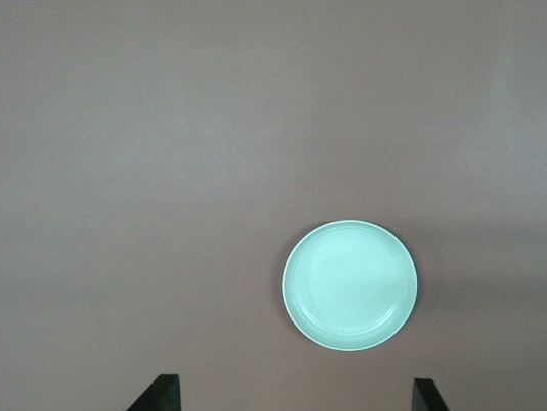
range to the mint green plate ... 24 inches.
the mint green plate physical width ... 8 inches.
